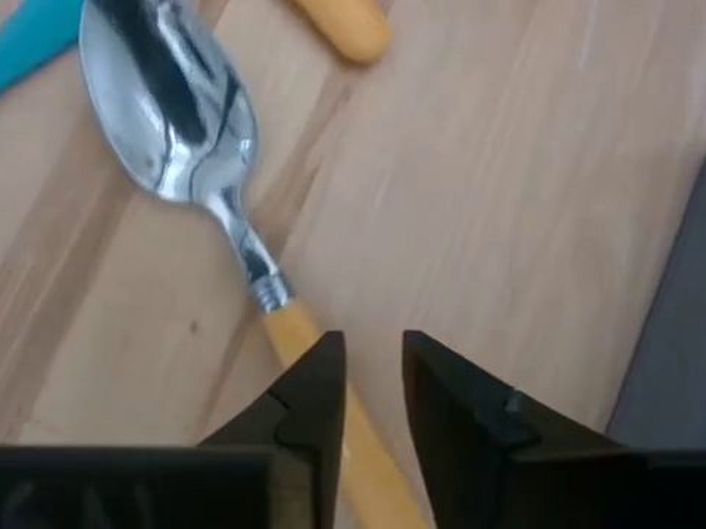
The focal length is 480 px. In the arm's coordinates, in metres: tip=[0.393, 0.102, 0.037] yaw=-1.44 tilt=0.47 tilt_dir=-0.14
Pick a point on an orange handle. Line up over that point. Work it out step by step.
Orange handle: at (293, 334)
Where the gripper would land: (342, 337)
Error right in the image: about -0.016 m
Error up in the image: about 0.002 m
Image right, in the arm's axes = (cos(yaw), sin(yaw)) = (cos(-1.44), sin(-1.44)) = (0.130, -0.991)
Image up, in the arm's axes = (-sin(yaw), cos(yaw)) = (0.991, 0.130)
Move = error right * image right + error up * image up = -0.016 * (0.130, -0.991) + 0.002 * (0.991, 0.130) = (0.000, 0.016) m
Target = tip + move = (0.393, 0.102) + (0.000, 0.016) = (0.393, 0.118) m
Distance to move = sqrt(0.000^2 + 0.016^2) = 0.016 m
Lined up before moving (within 0.02 m)? 0.016 < 0.02, so yes
